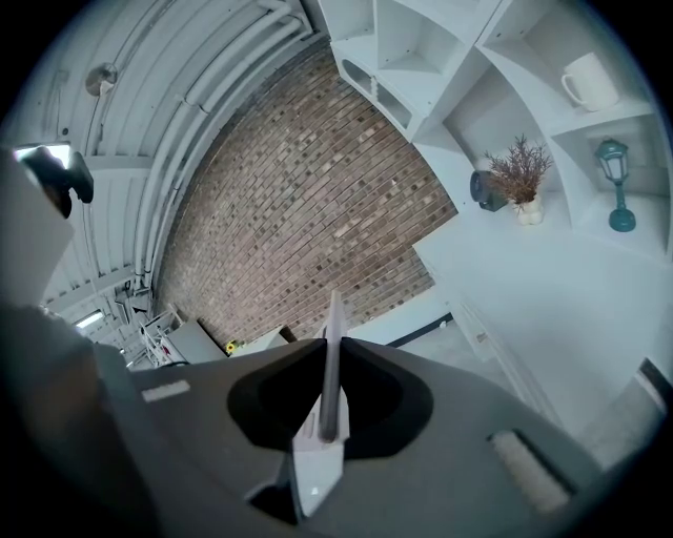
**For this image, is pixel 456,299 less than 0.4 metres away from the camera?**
no

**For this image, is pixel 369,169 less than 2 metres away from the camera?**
yes

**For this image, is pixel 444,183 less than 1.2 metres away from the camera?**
yes

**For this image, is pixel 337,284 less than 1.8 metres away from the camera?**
yes

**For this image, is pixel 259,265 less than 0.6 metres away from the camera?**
no

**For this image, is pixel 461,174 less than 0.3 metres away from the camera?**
no

